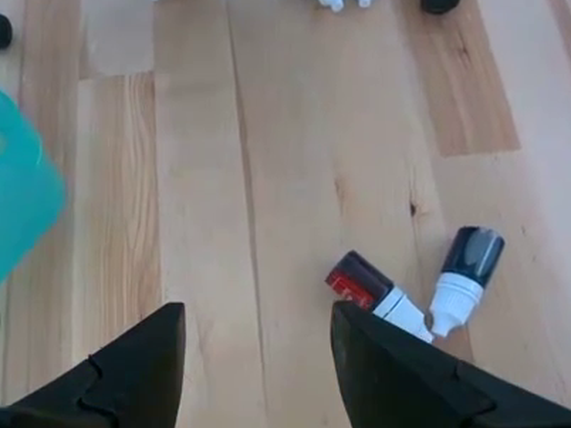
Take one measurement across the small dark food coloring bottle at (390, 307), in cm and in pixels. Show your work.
Real span ≈ 4.9 cm
Edges: (336, 264), (431, 340)
Apparent span = sqrt((431 - 336)^2 + (340 - 264)^2) = 122 px
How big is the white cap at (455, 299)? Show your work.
Real span ≈ 2.6 cm
Edges: (444, 335), (464, 276)
Apparent span = sqrt((464 - 444)^2 + (335 - 276)^2) = 62 px
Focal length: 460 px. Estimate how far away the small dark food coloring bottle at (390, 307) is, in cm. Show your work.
Depth = focal length * real span / apparent span = 460 * 4.9 / 122 = 18.5 cm
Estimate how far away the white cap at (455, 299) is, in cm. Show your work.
Depth = focal length * real span / apparent span = 460 * 2.6 / 62 = 19.3 cm
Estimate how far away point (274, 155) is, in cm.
23.2
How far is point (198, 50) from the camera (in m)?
0.255
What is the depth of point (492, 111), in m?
0.226
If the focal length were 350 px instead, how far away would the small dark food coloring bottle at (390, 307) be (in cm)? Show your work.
Depth = focal length * real span / apparent span = 350 * 4.9 / 122 = 14.1 cm
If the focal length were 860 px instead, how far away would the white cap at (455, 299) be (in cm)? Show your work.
Depth = focal length * real span / apparent span = 860 * 2.6 / 62 = 36.1 cm
